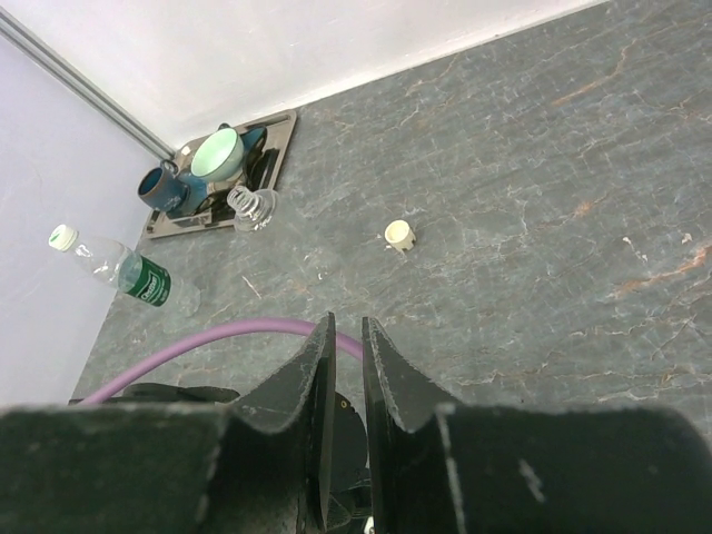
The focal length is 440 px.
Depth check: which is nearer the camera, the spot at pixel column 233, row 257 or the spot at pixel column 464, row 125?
Comparing the spot at pixel column 233, row 257 and the spot at pixel column 464, row 125, the smaller distance from the camera belongs to the spot at pixel column 464, row 125.
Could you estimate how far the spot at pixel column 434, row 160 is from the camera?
Measured from the camera, the spot at pixel column 434, row 160 is 60 cm away.
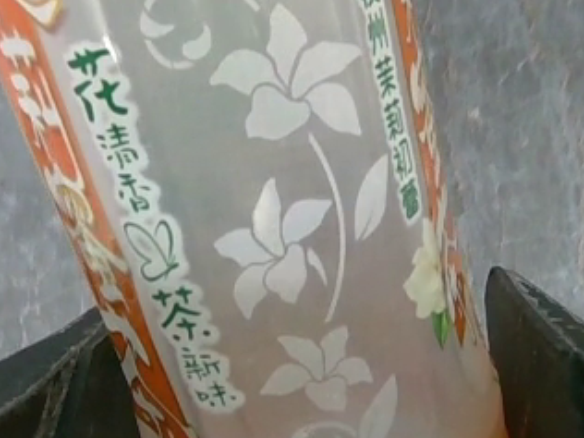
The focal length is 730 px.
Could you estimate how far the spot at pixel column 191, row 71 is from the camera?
Measured from the camera, the spot at pixel column 191, row 71 is 7 cm away.
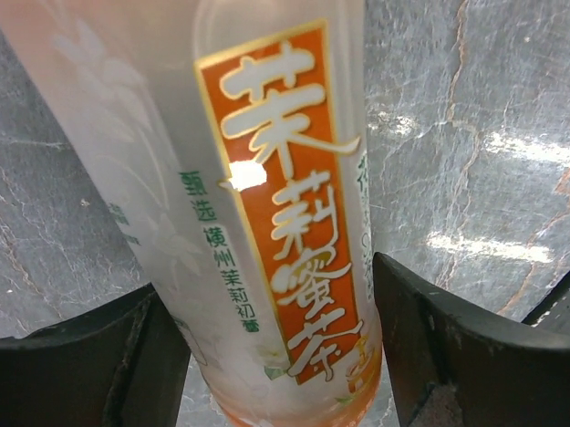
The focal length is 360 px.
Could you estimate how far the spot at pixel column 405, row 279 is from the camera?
Measured from the camera, the spot at pixel column 405, row 279 is 11 cm away.
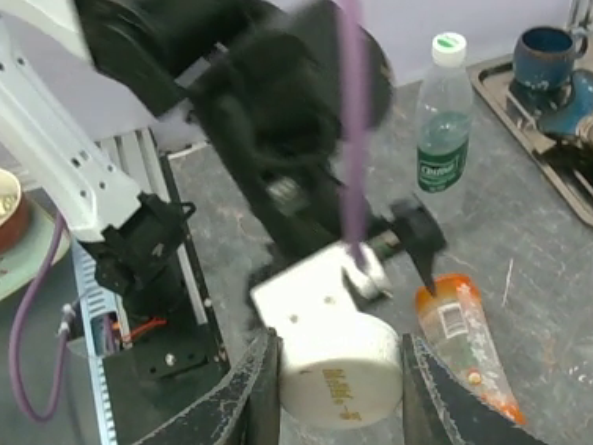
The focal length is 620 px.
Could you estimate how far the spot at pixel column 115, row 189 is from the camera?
Measured from the camera, the spot at pixel column 115, row 189 is 57 cm away.
